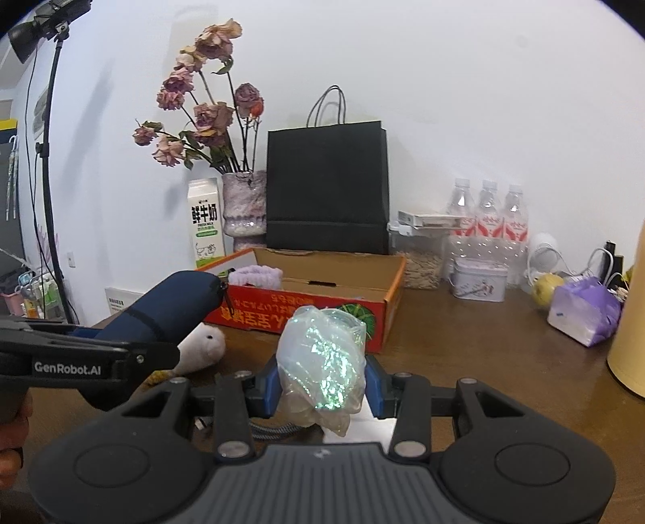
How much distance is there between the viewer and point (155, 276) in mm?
973

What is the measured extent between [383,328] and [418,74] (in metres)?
0.57

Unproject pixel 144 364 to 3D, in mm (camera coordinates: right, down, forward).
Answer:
(-99, 41, 141)

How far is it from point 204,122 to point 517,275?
0.72 meters

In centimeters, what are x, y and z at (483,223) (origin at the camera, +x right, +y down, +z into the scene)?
(32.6, -13.6, 54.0)

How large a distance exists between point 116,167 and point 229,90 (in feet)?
1.93

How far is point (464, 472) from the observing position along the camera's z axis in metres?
0.04

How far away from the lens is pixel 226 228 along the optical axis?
2.137 ft

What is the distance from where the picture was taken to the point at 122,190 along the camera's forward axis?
2.962 feet

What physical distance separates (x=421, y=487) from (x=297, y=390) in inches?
3.25

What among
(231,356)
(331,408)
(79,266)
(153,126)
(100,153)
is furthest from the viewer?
(79,266)

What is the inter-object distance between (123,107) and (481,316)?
4.292ft

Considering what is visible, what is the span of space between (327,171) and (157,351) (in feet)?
1.62

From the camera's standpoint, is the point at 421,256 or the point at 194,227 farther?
the point at 194,227

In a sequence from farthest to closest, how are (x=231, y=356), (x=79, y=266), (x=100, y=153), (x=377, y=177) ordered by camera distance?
(x=79, y=266) > (x=100, y=153) > (x=377, y=177) > (x=231, y=356)

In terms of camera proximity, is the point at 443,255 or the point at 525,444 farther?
the point at 443,255

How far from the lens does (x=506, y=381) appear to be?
286 mm

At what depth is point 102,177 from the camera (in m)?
0.92

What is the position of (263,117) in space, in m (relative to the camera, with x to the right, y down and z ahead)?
(-0.155, -0.440, 0.662)

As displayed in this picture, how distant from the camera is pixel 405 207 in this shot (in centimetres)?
63.6

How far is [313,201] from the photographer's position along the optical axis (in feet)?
1.92

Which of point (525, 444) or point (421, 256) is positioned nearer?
point (525, 444)

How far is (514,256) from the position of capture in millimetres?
540
